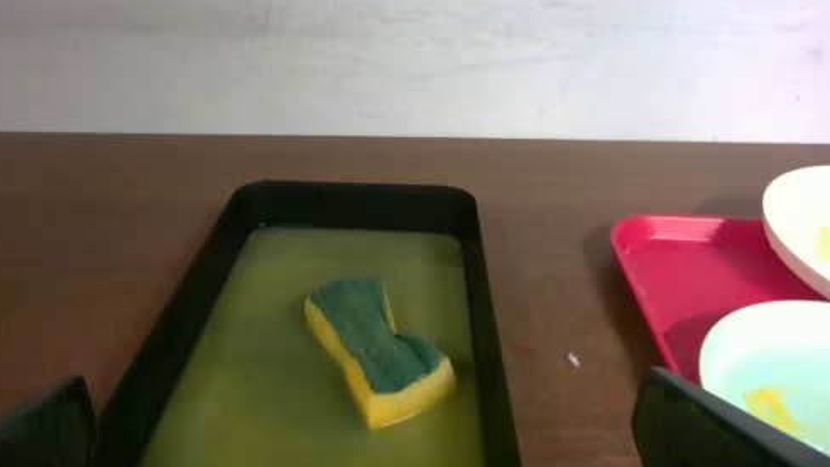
Depth reading at the white plate at column 803, row 359? 12.8 inches.
What's the horizontal offset of the tray at column 702, row 266 from the tool tip in this view? 9.8 inches to the right.
State the lateral offset of the sponge with respect to the gripper tips. 0.6 inches to the right.
Relative to the hand, does the white plate at column 803, row 359 fall on the left or right? Right.
